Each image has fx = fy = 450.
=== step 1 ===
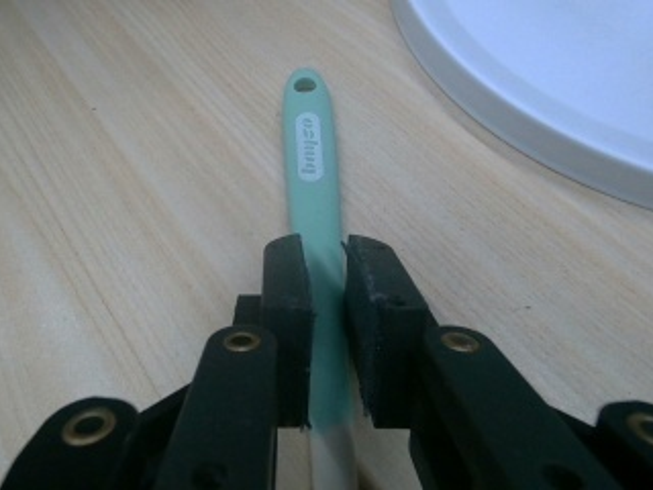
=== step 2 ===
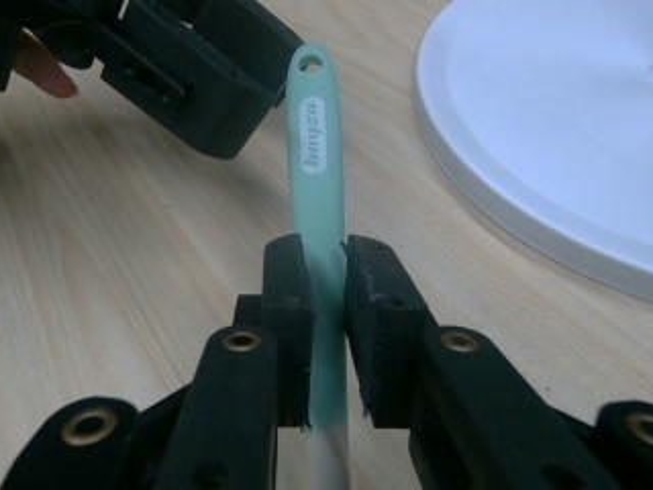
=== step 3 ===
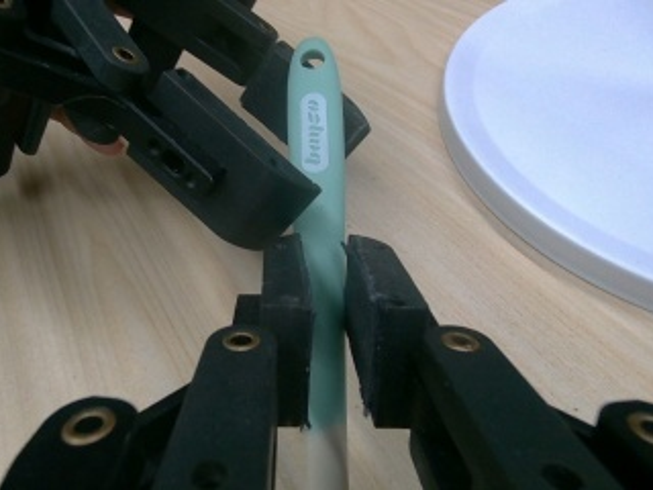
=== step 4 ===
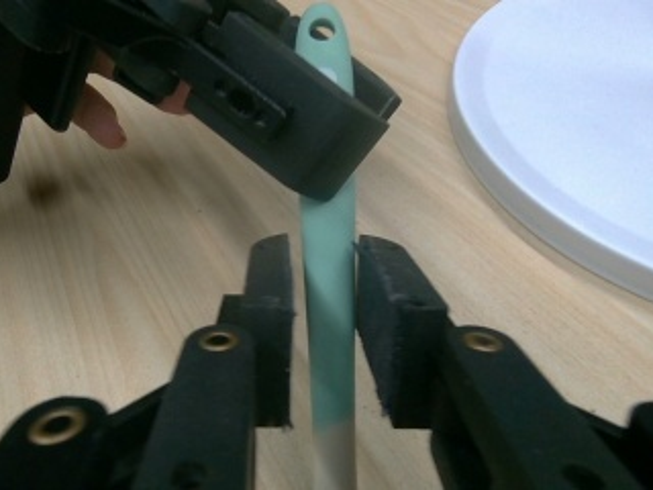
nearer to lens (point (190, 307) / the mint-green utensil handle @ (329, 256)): The mint-green utensil handle @ (329, 256).
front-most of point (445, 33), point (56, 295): Point (56, 295).
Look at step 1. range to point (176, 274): 12 centimetres.
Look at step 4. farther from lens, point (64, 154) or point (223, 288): Point (64, 154).
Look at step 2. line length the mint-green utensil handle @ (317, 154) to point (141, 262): 9 centimetres.
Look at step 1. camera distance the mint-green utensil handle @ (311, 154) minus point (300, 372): 5 centimetres.
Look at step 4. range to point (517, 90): 19 centimetres.
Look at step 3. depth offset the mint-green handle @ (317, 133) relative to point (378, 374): 3 centimetres.
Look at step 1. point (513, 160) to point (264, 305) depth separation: 6 centimetres.
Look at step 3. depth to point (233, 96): 22 centimetres.
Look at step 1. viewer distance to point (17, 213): 12 centimetres.
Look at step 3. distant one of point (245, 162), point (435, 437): Point (245, 162).
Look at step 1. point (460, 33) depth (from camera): 14 centimetres.
